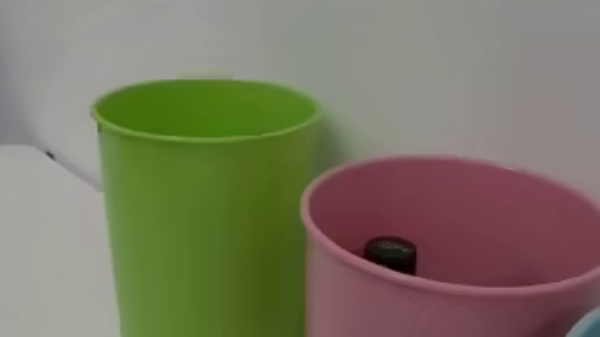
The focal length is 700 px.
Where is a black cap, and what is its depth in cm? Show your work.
Pixel: (392, 253)
Edge pixels: (366, 244), (414, 260)
Apparent size = √((414 − 366)² + (260 − 244)²) = 51 px
Actual size ≈ 3.2 cm
Distance = focal length × actual size ÷ apparent size = 700 × 3.2 ÷ 51 = 43.9 cm
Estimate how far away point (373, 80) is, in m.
0.516
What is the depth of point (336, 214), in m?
0.405
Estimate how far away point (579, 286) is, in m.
0.300
